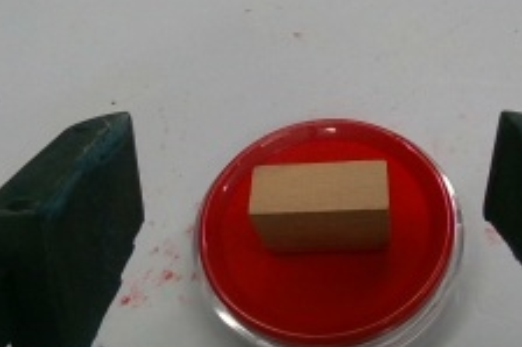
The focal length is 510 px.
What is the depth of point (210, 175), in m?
0.185
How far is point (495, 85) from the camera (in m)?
0.187
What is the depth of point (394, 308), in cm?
13.1
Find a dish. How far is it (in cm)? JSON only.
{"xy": [329, 301], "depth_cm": 13.7}
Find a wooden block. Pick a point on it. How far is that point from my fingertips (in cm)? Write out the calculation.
Where the fingertips would meet: at (311, 155), depth ≈ 10.8 cm
Wooden block: at (320, 206), depth ≈ 12.7 cm
Forward = object depth - fingertip depth = 12.7 - 10.8 = 1.9 cm
Right of the fingertips ≈ 0.3 cm
Down from the fingertips ≈ 1.2 cm
Distance = √(forward² + right² + down²) = √(1.9² + 0.3² + 1.2²) = 2.3 cm
